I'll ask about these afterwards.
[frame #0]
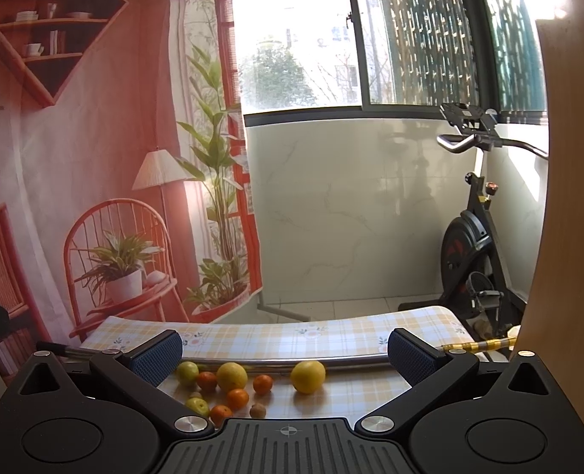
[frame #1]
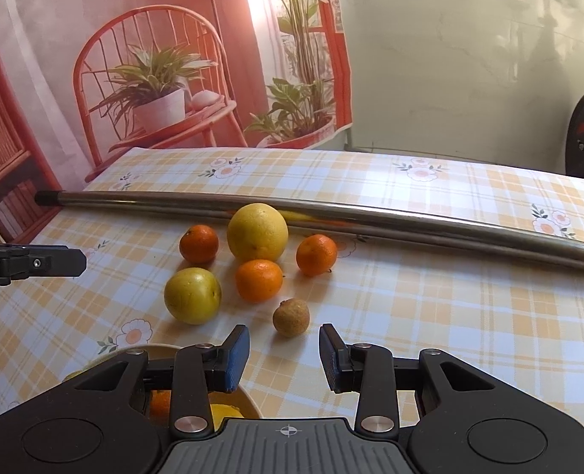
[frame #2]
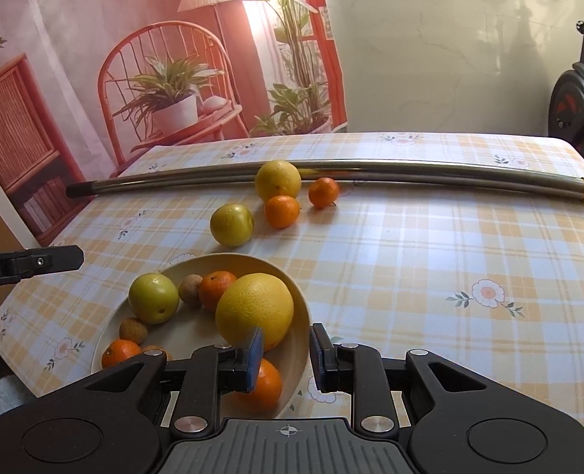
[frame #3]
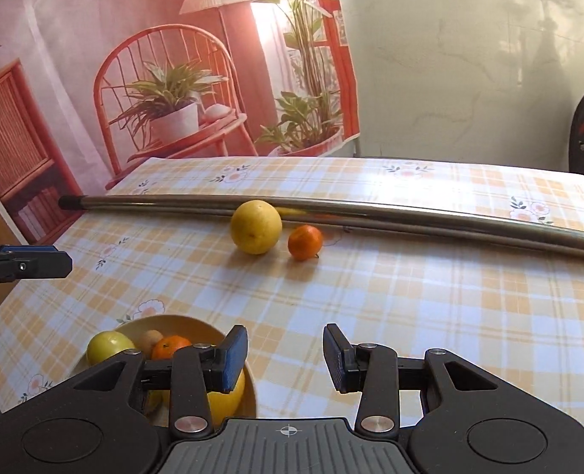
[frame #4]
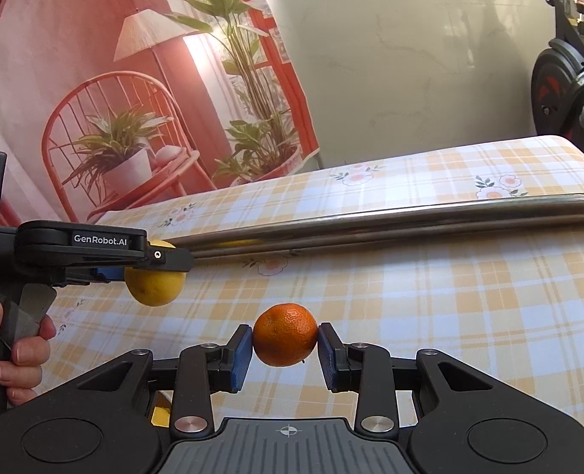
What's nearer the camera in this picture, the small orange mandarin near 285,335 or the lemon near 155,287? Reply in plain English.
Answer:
Measured from the camera, the closer of the small orange mandarin near 285,335 and the lemon near 155,287 is the small orange mandarin.
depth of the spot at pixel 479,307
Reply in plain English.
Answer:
The photo places the spot at pixel 479,307 at a depth of 0.19 m.
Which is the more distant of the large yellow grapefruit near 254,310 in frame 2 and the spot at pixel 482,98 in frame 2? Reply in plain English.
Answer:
Out of the large yellow grapefruit near 254,310 in frame 2 and the spot at pixel 482,98 in frame 2, the one further from the camera is the spot at pixel 482,98 in frame 2.
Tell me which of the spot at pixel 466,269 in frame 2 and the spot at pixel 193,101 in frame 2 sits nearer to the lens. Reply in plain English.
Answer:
Of the spot at pixel 466,269 in frame 2 and the spot at pixel 193,101 in frame 2, the lower depth value goes to the spot at pixel 466,269 in frame 2.
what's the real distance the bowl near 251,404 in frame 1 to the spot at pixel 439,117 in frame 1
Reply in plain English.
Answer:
Straight-line distance, the bowl near 251,404 in frame 1 to the spot at pixel 439,117 in frame 1: 1.34 m.
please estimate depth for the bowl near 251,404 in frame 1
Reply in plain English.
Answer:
The bowl near 251,404 in frame 1 appears at a camera distance of 0.17 m.
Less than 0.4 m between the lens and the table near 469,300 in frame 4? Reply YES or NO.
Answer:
YES.
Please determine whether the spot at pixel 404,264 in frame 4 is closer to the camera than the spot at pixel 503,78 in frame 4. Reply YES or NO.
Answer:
YES.
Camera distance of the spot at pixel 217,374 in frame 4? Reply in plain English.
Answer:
From the look of it, the spot at pixel 217,374 in frame 4 is 0.09 m from the camera.
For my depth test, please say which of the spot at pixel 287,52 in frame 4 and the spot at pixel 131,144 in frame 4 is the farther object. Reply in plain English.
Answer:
Between the spot at pixel 287,52 in frame 4 and the spot at pixel 131,144 in frame 4, the more distant from the lens is the spot at pixel 287,52 in frame 4.
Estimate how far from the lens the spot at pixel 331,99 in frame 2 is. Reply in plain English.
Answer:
The distance from the camera to the spot at pixel 331,99 in frame 2 comes out to 1.20 m.
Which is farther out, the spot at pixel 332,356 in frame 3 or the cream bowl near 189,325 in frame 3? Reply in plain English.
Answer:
Between the spot at pixel 332,356 in frame 3 and the cream bowl near 189,325 in frame 3, the one lying at greater depth is the cream bowl near 189,325 in frame 3.
